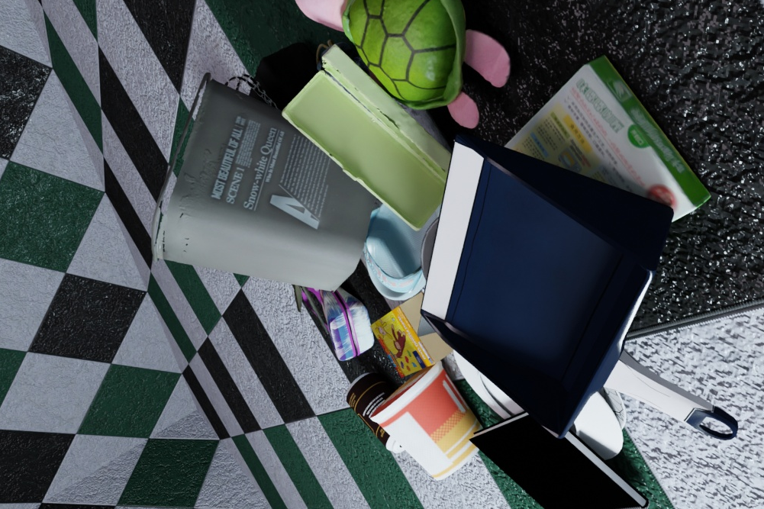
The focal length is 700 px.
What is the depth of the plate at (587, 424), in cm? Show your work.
Opposite edges: (452, 356), (624, 425)
True span: about 20.2 cm
Span in the image = sqrt((624 - 452)^2 + (425 - 356)^2) = 185 px
Distance from the camera = focal length * true span / span in the image = 700 * 20.2 / 185 = 76.4 cm
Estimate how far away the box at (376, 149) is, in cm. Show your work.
Opposite edges: (309, 80), (442, 199)
True span: about 17.6 cm
Span in the image = sqrt((442 - 309)^2 + (199 - 80)^2) = 178 px
Distance from the camera = focal length * true span / span in the image = 700 * 17.6 / 178 = 69.2 cm
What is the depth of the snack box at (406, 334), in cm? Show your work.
Opposite edges: (398, 303), (430, 366)
True span: about 9.8 cm
Span in the image = sqrt((430 - 398)^2 + (366 - 303)^2) = 71 px
Distance from the camera = focal length * true span / span in the image = 700 * 9.8 / 71 = 96.6 cm
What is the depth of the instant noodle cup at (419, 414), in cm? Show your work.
Opposite edges: (400, 386), (463, 464)
True span: about 13.8 cm
Span in the image = sqrt((463 - 400)^2 + (464 - 386)^2) = 100 px
Distance from the camera = focal length * true span / span in the image = 700 * 13.8 / 100 = 96.6 cm
